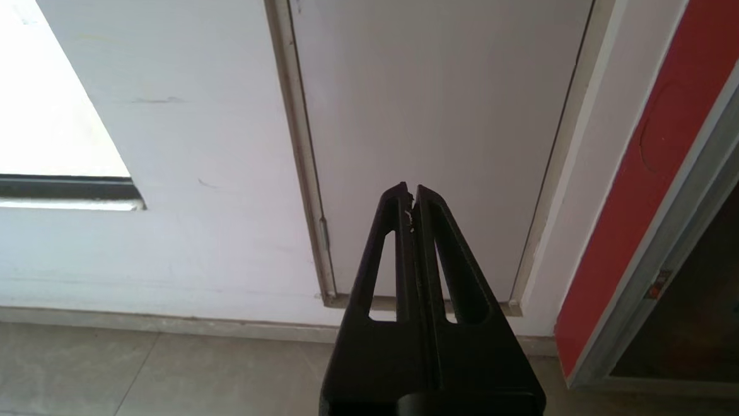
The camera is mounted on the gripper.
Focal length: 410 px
For this image, is pixel x=552, y=204 less than 0.7 m away from the camera? -> No.
what is distance of pixel x=86, y=178 to the camera -> 1.066 m.
Not the pixel distance, the real one: how far is pixel x=452, y=159 from pixel x=713, y=228? -> 0.464 m.
Based on this photo, what's the distance between pixel x=302, y=272 and pixel x=0, y=387? -> 1.053 m.
